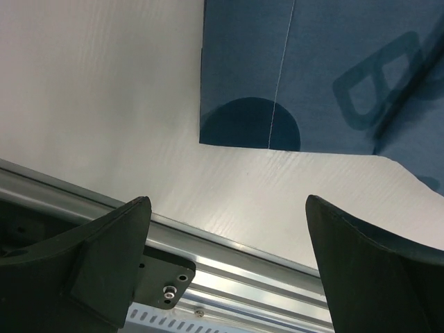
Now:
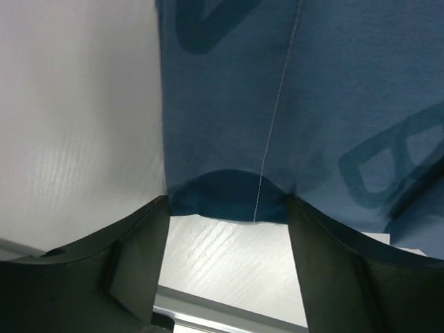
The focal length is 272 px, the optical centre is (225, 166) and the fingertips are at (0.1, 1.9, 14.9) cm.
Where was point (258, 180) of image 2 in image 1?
[272, 107]
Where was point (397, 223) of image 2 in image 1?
[381, 139]
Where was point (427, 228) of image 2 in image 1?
[404, 134]
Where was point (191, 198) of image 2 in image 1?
[218, 125]
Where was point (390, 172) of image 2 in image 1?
[372, 96]
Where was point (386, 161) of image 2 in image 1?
[368, 87]
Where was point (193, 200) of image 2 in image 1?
[219, 129]
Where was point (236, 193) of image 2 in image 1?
[254, 120]
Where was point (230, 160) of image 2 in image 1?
[251, 88]
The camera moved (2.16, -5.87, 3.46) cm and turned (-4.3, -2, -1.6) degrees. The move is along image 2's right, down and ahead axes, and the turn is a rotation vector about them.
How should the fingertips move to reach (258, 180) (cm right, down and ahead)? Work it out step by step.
In image 1: (272, 107)
Lens distortion: small
With the camera's turn undone = (272, 107) rotated by (4.3, 2, 1.6) degrees = (285, 86)
Parallax in y = 86 − 180 = -94 px
Pixels from centre = 86 − 166 = -80 px
Depth = (focal length × move down − pixels from centre × move ahead) / parallax = (272 × (-5.87) − (-80) × 3.46) / (-94) = (-1596.64 − (-276.8)) / (-94) = -1319.84 / (-94) = 14.0 cm
Right of the camera = (x − centre x) × depth / focal length = (258 − 225) × 14.0 / 272 = 1.7 cm
Down from the camera = (y − centre y) × depth / focal length = (180 − 166) × 14.0 / 272 = 0.7 cm
Offset = (right, down, depth) − fingertips = (1.7, 0.7, 14.0) − (0.1, 1.9, 14.9) = (1.6, -1.2, -0.9) cm
Between the fingers? maybe
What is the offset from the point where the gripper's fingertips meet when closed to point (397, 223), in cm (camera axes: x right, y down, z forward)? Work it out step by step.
In image 1: (381, 139)
Lens distortion: small
With the camera's turn undone = (381, 139) rotated by (4.3, 2, 1.6) degrees = (397, 122)
Parallax in y = 122 − 223 = -101 px
Pixels from centre = 122 − 166 = -44 px
Depth = (focal length × move down − pixels from centre × move ahead) / parallax = (272 × (-5.87) − (-44) × 3.46) / (-101) = (-1596.64 − (-152.24)) / (-101) = -1444.4 / (-101) = 14.3 cm
Right of the camera = (x − centre x) × depth / focal length = (397 − 225) × 14.3 / 272 = 9.0 cm
Down from the camera = (y − centre y) × depth / focal length = (223 − 166) × 14.3 / 272 = 3.0 cm
Offset = (right, down, depth) − fingertips = (9.0, 3.0, 14.3) − (0.1, 1.9, 14.9) = (8.9, 1.1, -0.6) cm
Between the fingers? no
